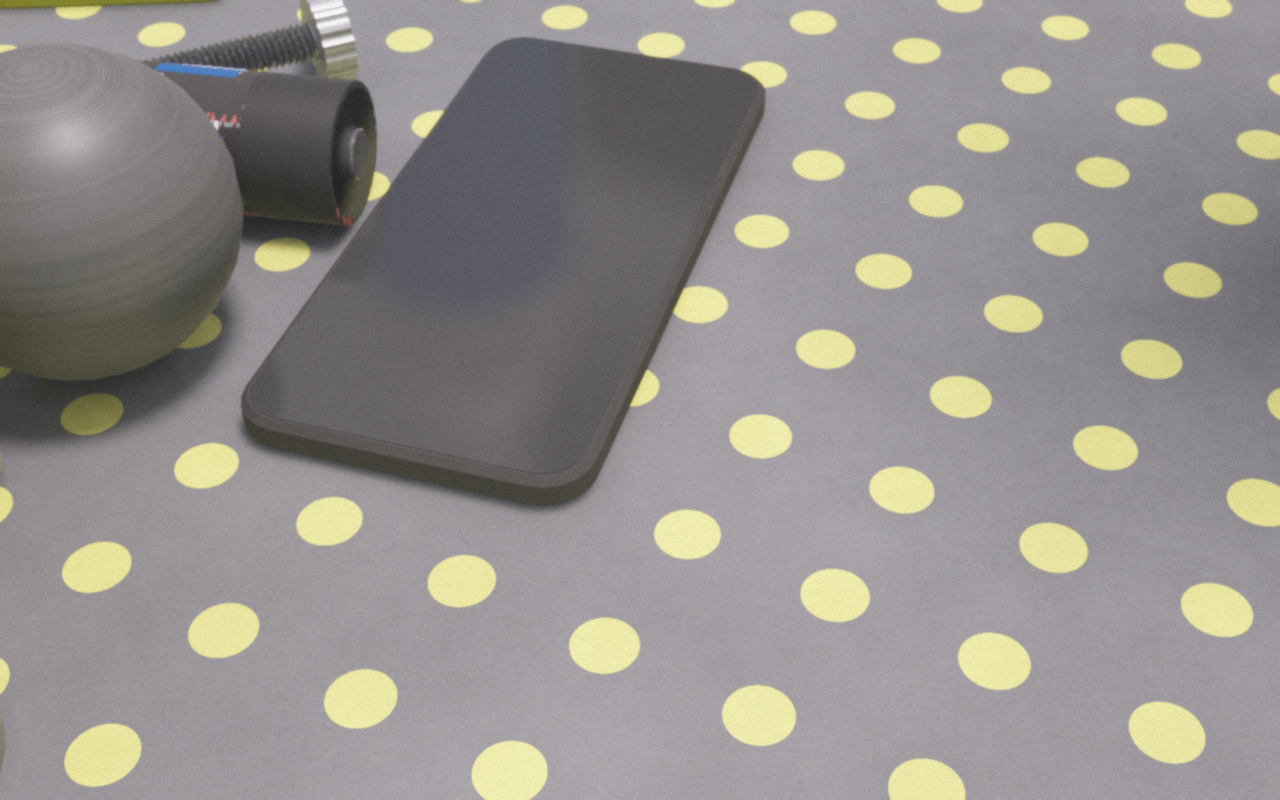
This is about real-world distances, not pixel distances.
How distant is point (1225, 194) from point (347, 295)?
0.21 metres

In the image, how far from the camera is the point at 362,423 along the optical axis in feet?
1.04

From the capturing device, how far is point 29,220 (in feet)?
0.96

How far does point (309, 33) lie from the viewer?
16.28 inches

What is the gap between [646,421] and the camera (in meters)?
0.33

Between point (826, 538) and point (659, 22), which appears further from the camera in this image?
point (659, 22)

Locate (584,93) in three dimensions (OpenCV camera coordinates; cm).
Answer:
(-1.4, -7.6, 40.4)

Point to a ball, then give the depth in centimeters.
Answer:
[106,213], 29.8 centimeters

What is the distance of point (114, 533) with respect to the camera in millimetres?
308

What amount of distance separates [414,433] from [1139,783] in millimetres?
146

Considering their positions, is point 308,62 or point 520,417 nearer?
point 520,417

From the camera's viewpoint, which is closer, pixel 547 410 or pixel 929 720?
pixel 929 720

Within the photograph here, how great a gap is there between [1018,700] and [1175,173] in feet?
0.55

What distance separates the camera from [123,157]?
300 mm

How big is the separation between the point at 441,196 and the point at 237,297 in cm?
5.1

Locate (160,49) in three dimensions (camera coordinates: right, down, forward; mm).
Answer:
(-129, -94, 438)

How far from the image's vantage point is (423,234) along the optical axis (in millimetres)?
362

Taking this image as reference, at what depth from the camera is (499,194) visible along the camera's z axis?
37.3 centimetres
